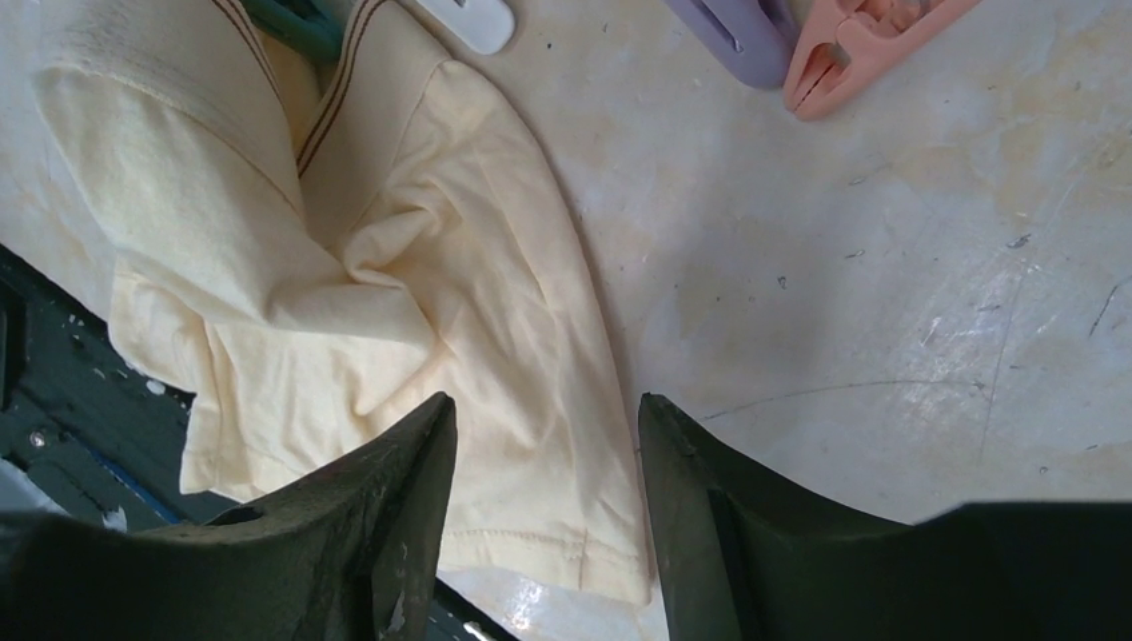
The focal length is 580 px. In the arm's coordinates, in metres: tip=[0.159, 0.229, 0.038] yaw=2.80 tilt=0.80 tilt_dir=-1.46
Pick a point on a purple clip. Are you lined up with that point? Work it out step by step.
Purple clip: at (744, 30)
Where the gripper would land, going straight down: (581, 384)
Gap right in the picture ≈ 0.042 m
Gap up in the picture ≈ 0.089 m
Picture right, in the arm's axes = (cos(yaw), sin(yaw)) = (cos(2.80), sin(2.80)) = (-0.942, 0.335)
Picture up, in the arm's axes = (-sin(yaw), cos(yaw)) = (-0.335, -0.942)
Move = gap right · picture right + gap up · picture up = 0.042 · (-0.942, 0.335) + 0.089 · (-0.335, -0.942) = (-0.069, -0.070) m
Target = tip + move = (0.159, 0.229) + (-0.069, -0.070) = (0.090, 0.159) m
Distance to move = √((-0.069)² + (-0.070)²) = 0.098 m
Lined up (within 0.02 m)? 0.098 ≥ 0.02, so no
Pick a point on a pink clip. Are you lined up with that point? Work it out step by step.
Pink clip: at (863, 34)
Where the gripper would land, going straight down: (581, 384)
Gap right in the picture ≈ 0.065 m
Gap up in the picture ≈ 0.083 m
Picture right, in the arm's axes = (cos(yaw), sin(yaw)) = (cos(2.80), sin(2.80)) = (-0.942, 0.335)
Picture up, in the arm's axes = (-sin(yaw), cos(yaw)) = (-0.335, -0.942)
Move = gap right · picture right + gap up · picture up = 0.065 · (-0.942, 0.335) + 0.083 · (-0.335, -0.942) = (-0.089, -0.056) m
Target = tip + move = (0.159, 0.229) + (-0.089, -0.056) = (0.070, 0.173) m
Distance to move = √((-0.089)² + (-0.056)²) = 0.105 m
Lined up (within 0.02 m)? 0.105 ≥ 0.02, so no
